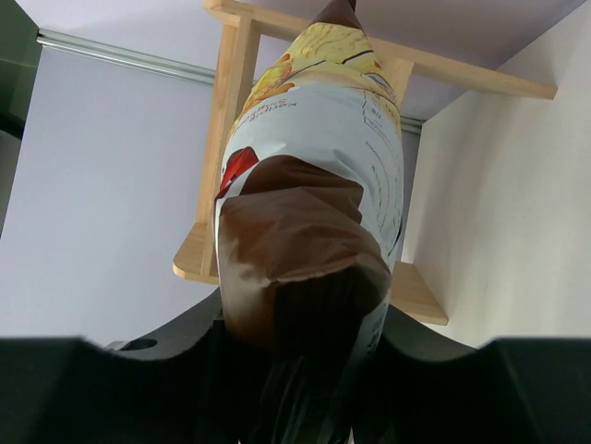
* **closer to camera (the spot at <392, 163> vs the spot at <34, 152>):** spot at <392, 163>
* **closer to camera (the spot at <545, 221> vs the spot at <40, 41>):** spot at <545, 221>
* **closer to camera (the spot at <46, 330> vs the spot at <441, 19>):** spot at <441, 19>
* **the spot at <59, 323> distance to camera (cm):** 84.6
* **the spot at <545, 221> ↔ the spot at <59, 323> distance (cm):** 99.2
